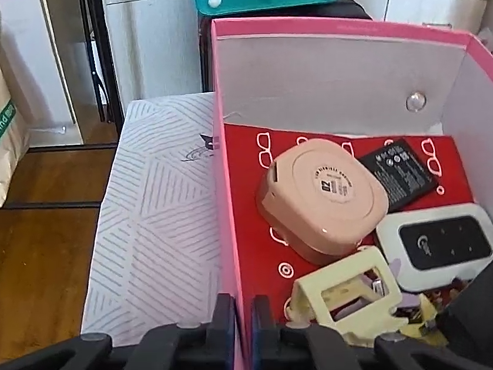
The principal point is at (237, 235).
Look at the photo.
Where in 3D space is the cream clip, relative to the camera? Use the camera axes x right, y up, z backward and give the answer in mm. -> (52, -50, -212)
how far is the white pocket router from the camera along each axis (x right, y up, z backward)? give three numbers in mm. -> (135, -27, -275)
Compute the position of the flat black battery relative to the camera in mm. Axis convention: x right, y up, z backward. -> (121, 24, -311)
